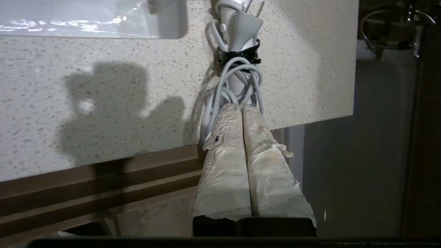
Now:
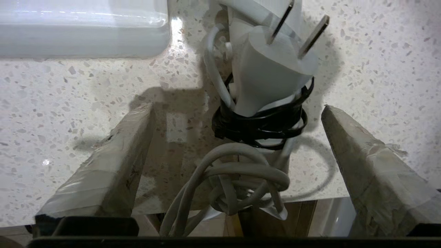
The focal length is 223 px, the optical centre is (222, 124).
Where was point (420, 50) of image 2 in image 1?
[297, 38]
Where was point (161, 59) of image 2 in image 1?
[184, 39]
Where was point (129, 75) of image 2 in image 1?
[168, 47]
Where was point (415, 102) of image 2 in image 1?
[304, 64]
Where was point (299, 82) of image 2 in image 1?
[258, 25]
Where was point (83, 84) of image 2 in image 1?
[143, 52]
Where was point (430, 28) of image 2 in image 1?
[298, 28]
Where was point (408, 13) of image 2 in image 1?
[288, 21]
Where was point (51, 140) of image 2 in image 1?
[119, 88]
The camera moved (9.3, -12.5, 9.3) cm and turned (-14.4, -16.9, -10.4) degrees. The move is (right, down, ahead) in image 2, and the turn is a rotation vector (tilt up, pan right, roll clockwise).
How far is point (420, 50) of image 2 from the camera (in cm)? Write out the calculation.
In image 1: (297, 38)
Lens distortion: small
Corrected for the turn = (297, 38) rotated by (14.4, 16.9, 10.4) degrees = (428, -32)
Shift in y = -32 - 50 = -82 px
Pixels from centre = -32 - 124 = -156 px
Depth = (focal length * move down - pixels from centre * move ahead) / shift = (223 * (-12.5) - (-156) * 9.3) / (-82) = (-2787.5 - (-1450.8)) / (-82) = -1336.7 / (-82) = 16.3 cm
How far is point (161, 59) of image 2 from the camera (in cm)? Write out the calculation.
In image 1: (184, 39)
Lens distortion: small
Corrected for the turn = (184, 39) rotated by (14.4, 16.9, 10.4) degrees = (274, -34)
Shift in x = 274 - 161 = 113 px
Pixels from centre = 274 - 222 = 52 px
Depth = (focal length * move right - pixels from centre * move ahead) / shift = (223 * 9.3 - 52 * 9.3) / 113 = (2073.9 - 483.6) / 113 = 1590.3 / 113 = 14.1 cm
